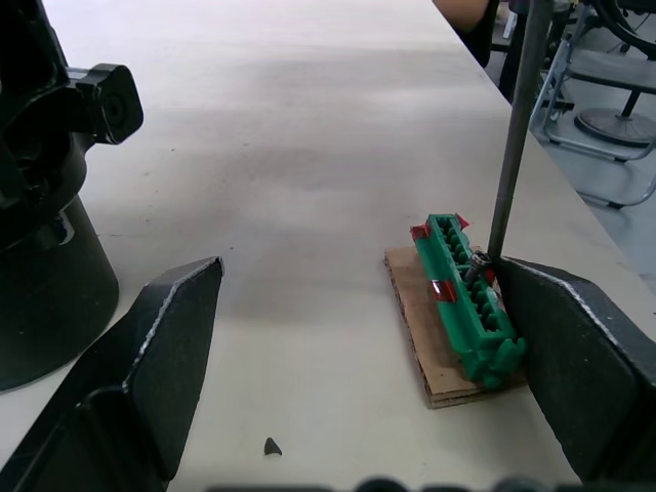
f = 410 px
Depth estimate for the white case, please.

I don't see the white case anywhere in the frame.

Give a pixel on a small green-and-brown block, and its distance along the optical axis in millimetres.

(464, 302), 94 millimeters

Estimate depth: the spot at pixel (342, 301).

112 millimeters

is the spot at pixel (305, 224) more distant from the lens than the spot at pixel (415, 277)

Yes

